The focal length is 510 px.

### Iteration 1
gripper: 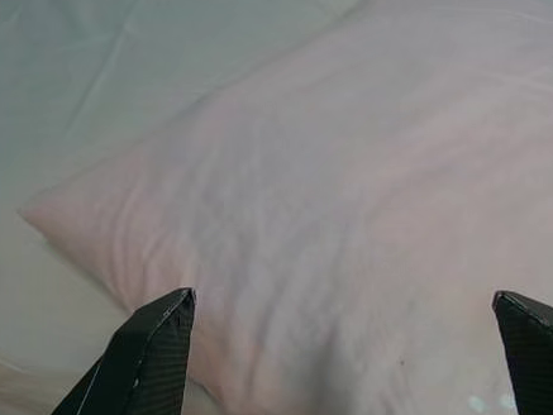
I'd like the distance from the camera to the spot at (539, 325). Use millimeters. 90

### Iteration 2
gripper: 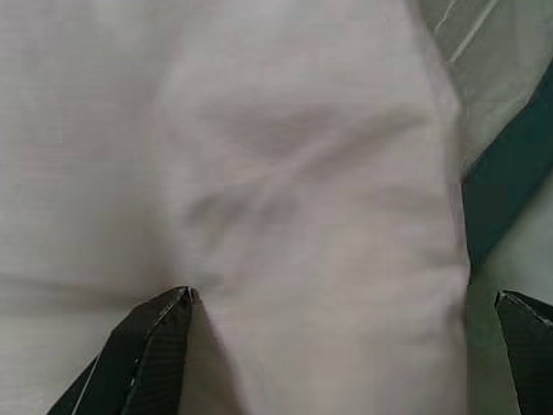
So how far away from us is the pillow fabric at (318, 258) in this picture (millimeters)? 106
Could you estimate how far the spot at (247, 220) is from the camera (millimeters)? 107
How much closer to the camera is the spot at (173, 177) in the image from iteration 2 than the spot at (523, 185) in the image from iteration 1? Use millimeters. 148
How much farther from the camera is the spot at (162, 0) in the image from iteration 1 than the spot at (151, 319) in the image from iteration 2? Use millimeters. 566
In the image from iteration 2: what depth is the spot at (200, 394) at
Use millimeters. 102
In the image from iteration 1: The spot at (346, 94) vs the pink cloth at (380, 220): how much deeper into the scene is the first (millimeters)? 45
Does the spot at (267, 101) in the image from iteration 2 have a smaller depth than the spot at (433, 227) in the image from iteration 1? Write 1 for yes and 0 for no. 1
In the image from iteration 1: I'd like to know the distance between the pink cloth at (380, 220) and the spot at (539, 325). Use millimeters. 167
